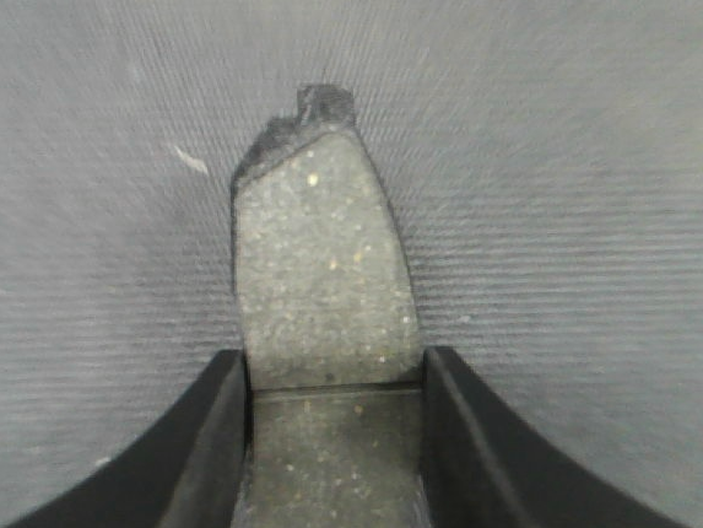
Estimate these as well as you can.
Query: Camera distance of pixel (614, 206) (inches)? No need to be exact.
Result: 6 inches
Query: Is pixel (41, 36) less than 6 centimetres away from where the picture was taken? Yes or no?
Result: no
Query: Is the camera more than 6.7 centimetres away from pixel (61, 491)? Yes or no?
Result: yes
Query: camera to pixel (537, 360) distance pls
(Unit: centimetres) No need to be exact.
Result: 15 centimetres
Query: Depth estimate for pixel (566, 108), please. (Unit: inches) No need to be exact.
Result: 6 inches
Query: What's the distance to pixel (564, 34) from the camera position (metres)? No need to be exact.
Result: 0.15 metres
